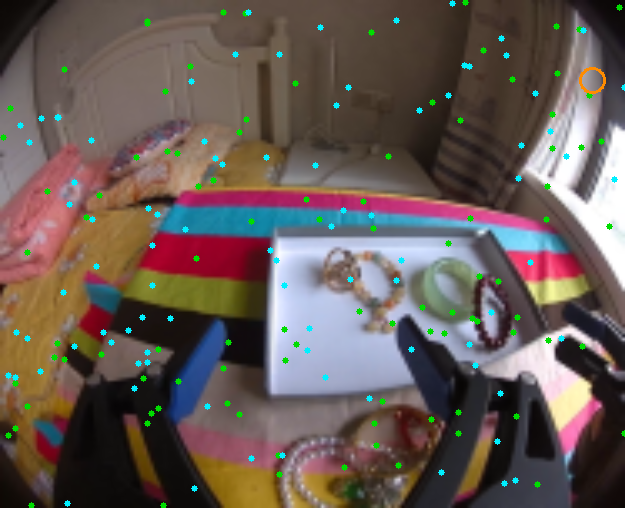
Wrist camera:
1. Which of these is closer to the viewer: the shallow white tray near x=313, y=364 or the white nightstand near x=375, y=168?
The shallow white tray
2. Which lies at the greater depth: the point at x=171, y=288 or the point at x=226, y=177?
The point at x=226, y=177
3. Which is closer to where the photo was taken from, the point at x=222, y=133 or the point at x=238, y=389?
The point at x=238, y=389
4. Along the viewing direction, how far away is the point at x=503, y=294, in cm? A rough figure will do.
Around 21 cm
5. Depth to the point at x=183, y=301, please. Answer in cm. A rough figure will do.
Around 22 cm
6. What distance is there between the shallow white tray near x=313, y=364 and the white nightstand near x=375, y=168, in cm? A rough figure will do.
Around 74 cm
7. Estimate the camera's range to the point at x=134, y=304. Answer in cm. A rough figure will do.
Around 21 cm
